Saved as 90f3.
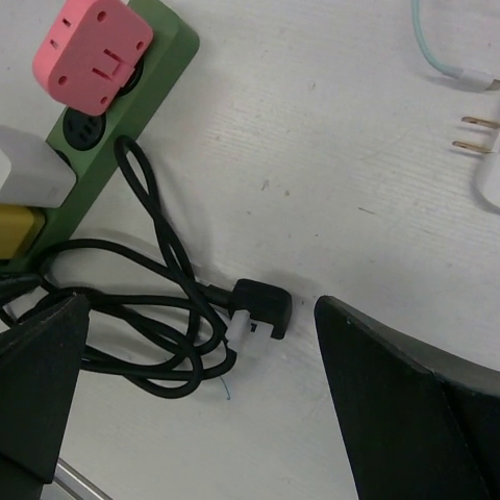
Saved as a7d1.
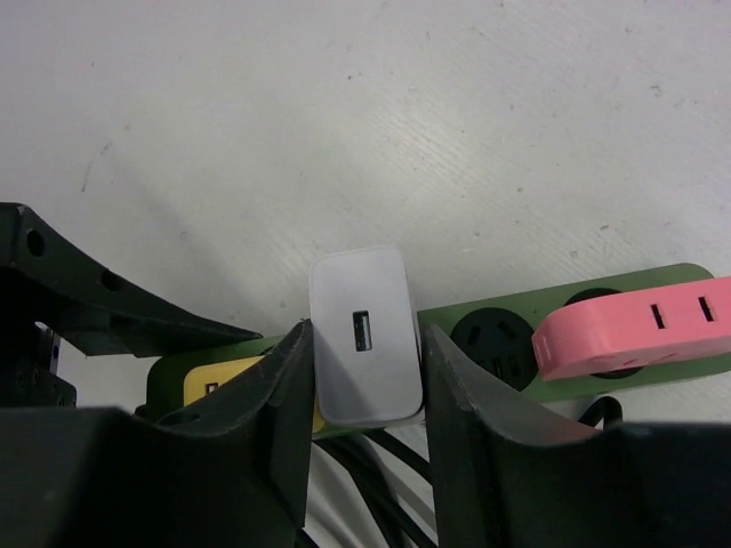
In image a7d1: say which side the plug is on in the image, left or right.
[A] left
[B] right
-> B
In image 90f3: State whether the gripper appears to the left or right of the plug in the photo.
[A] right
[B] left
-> A
